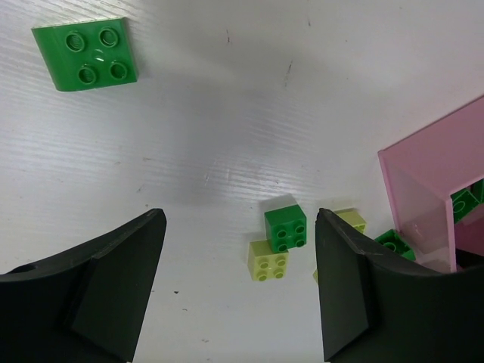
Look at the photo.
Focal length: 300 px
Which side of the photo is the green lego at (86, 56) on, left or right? left
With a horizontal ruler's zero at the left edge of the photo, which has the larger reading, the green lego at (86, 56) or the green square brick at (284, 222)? the green square brick
